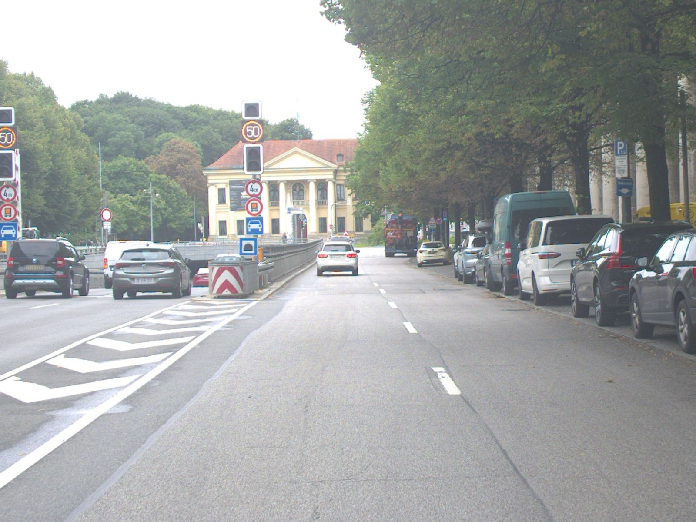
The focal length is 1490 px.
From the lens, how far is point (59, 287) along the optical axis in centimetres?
3982

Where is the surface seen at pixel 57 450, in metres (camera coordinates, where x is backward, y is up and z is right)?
(-10.73, -1.35, -2.09)

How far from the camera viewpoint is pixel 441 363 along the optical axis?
18211mm

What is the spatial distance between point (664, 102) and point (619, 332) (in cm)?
742

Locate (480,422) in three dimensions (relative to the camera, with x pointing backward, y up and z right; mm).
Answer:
(-12353, -1329, 1099)

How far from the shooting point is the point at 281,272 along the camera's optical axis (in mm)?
47502

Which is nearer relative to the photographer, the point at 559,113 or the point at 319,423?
the point at 319,423

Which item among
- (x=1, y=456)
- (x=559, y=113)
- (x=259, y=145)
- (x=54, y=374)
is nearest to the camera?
(x=1, y=456)

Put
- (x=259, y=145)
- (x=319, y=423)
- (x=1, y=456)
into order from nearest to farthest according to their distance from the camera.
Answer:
(x=1, y=456)
(x=319, y=423)
(x=259, y=145)

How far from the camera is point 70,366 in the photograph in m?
17.9

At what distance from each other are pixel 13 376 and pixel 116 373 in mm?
1149

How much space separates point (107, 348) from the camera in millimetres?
20828

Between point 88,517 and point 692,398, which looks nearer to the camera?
point 88,517

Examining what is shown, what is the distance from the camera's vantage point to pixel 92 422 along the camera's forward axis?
1238 centimetres

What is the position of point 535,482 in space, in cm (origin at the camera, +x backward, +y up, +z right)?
(-925, -137, 117)

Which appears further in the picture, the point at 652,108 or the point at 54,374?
the point at 652,108

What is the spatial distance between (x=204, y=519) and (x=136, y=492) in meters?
1.07

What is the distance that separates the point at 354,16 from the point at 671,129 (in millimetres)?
12156

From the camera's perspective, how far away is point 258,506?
852 cm

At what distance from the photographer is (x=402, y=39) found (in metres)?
21.8

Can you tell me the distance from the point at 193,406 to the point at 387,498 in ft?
16.5

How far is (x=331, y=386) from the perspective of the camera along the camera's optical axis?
51.0 feet

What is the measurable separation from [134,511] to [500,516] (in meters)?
2.02
